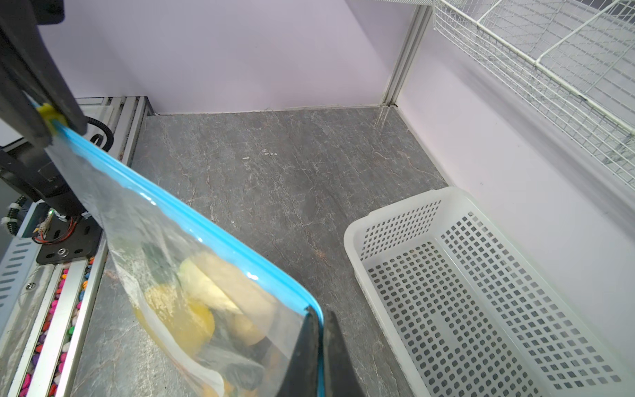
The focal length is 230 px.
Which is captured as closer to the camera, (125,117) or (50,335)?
(50,335)

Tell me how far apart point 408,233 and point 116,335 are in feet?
1.54

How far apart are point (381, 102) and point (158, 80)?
656mm

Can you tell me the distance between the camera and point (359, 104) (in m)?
0.78

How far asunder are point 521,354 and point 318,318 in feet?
1.53

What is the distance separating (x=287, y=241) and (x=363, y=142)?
0.34 metres

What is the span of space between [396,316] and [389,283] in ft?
0.16

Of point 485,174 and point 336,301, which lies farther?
point 485,174

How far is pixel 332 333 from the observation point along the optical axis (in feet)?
0.26

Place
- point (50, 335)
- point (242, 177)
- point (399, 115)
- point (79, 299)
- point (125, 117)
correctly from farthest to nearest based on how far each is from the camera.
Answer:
1. point (399, 115)
2. point (125, 117)
3. point (242, 177)
4. point (79, 299)
5. point (50, 335)

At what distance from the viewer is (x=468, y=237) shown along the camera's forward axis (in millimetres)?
422

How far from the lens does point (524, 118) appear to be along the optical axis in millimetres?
443

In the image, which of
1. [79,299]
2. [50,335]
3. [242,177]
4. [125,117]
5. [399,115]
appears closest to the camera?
[50,335]

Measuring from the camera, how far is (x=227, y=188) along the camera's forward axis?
485 millimetres

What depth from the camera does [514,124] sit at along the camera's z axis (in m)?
0.46

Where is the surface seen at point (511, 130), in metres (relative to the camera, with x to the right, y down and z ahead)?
(0.391, -0.129, 0.466)

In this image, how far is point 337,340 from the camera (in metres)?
0.08

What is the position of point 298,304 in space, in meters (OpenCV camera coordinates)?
(-0.008, 0.042, 0.100)

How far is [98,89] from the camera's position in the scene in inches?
22.50

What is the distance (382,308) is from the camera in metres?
0.29

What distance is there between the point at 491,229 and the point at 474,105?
29.4 cm

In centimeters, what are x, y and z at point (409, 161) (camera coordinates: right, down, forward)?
(24.2, -9.3, 61.2)

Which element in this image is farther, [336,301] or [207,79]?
[207,79]
